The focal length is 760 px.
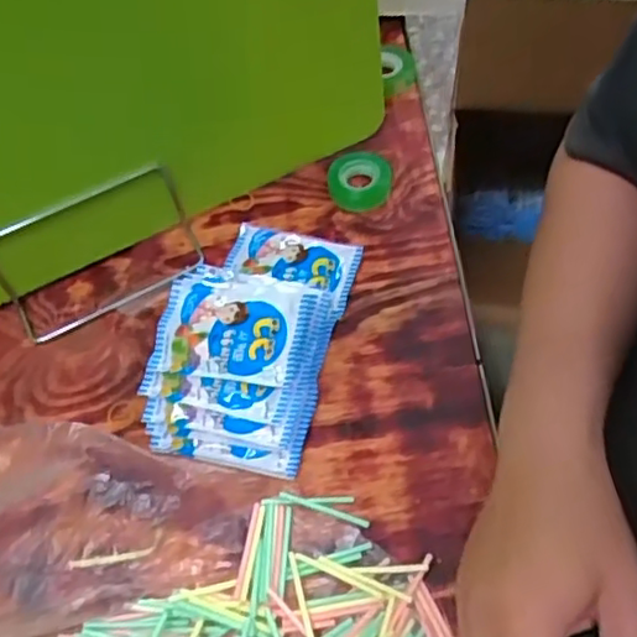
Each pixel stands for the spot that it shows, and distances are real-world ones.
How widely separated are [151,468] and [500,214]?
0.607m

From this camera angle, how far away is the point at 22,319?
608mm

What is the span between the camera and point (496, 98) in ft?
2.335

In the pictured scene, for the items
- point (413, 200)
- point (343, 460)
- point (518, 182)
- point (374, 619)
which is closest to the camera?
point (374, 619)

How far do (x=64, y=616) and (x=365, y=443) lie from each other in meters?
0.210

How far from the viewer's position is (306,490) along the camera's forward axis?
506 millimetres

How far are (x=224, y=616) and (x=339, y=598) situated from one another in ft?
0.227

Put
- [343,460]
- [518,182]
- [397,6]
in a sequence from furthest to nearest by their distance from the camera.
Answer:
[518,182], [397,6], [343,460]

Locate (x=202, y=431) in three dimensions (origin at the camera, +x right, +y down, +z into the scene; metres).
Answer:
(-0.077, 0.075, 0.513)

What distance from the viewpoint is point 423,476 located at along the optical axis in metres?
0.505

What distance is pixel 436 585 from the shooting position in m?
0.468

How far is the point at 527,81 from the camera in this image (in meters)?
0.701

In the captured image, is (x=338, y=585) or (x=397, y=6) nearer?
(x=338, y=585)

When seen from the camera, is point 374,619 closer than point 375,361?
Yes

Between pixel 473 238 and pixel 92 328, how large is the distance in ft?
1.710

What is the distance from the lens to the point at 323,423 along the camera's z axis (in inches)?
20.85

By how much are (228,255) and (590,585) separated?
37.5 centimetres

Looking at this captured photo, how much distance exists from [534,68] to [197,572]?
525mm

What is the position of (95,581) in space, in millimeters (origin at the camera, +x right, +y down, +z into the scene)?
(-135, 159, 471)

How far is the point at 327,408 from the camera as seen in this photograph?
0.535 metres

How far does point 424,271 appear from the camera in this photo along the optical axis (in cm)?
58.8

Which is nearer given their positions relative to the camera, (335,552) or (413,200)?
(335,552)

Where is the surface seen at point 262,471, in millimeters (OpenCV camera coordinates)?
(-37, 101, 509)
